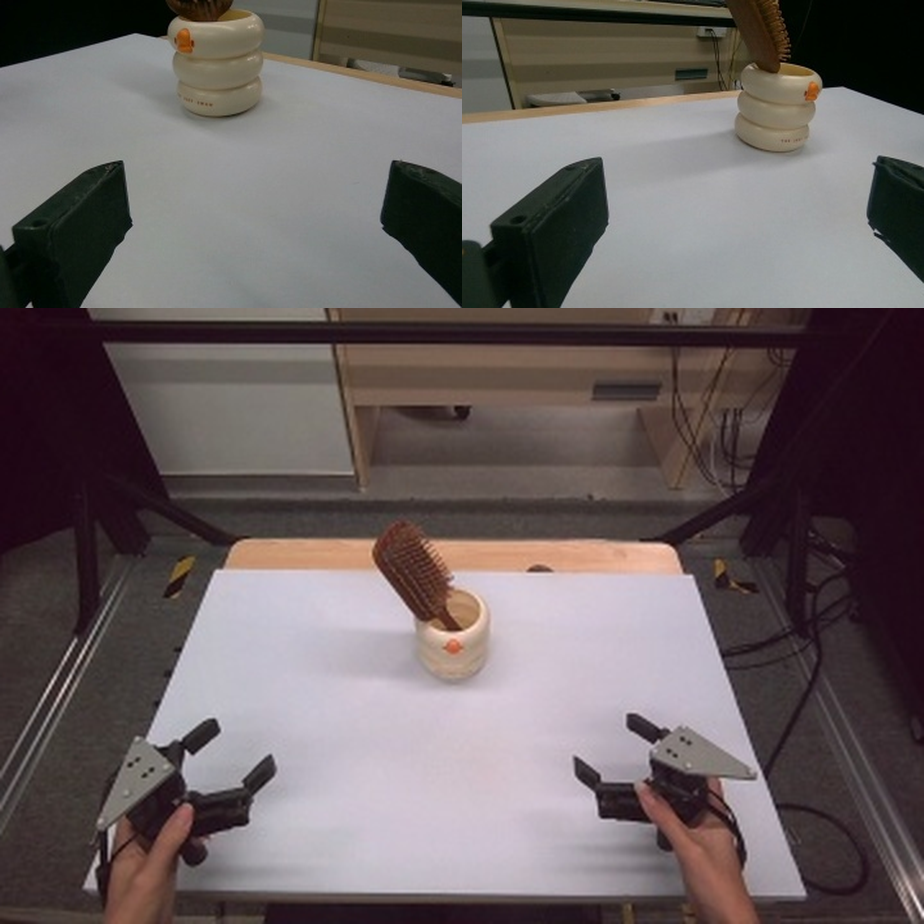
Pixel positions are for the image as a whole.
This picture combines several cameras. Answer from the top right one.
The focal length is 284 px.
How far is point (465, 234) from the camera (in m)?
0.20
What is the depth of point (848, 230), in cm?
24.9
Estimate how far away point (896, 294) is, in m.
0.20
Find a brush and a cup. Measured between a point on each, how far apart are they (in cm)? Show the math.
Brush: pixel (762, 28), depth ≈ 29.1 cm
Cup: pixel (778, 107), depth ≈ 33.7 cm
Gap across the image ≈ 8.0 cm
Depth gap = 33.7 - 29.1 = 4.6 cm
Straight-line distance = √(gap across the image² + depth gap²) = √(8.0² + 4.6²) = 9.2 cm
